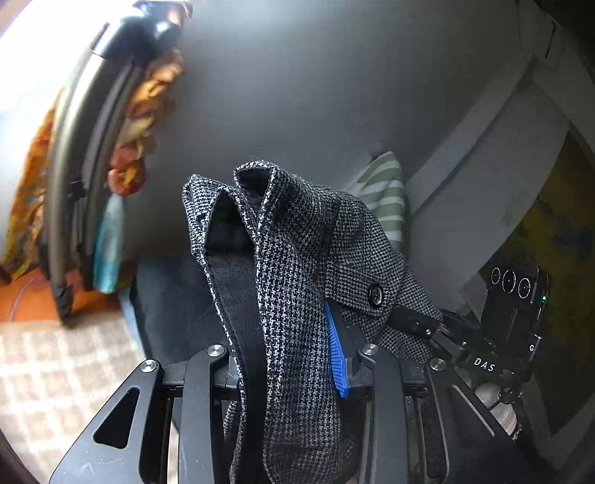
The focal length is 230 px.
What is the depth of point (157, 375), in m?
0.06
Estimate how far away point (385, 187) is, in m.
0.49
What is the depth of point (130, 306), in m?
0.21
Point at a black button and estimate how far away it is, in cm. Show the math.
Pixel: (375, 296)
Endpoints: (375, 283), (375, 308)
Span in pixels = 308 - 283 = 25 px
Actual span ≈ 1.7 cm
Distance = focal length · actual span / span in pixels = 230 · 1.7 / 25 = 15.6 cm
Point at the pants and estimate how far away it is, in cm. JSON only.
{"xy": [293, 267], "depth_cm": 9.8}
